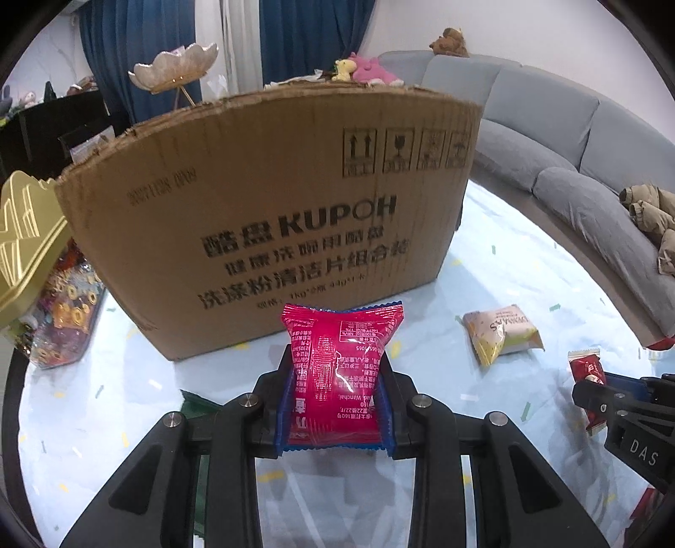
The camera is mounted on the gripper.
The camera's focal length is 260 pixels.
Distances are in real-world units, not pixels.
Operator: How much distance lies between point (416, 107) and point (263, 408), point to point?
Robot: My estimate is 5.5 inches.
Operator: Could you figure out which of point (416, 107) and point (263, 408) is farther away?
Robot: Looks like point (416, 107).
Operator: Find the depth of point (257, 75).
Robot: Somewhere near 68.3 inches.
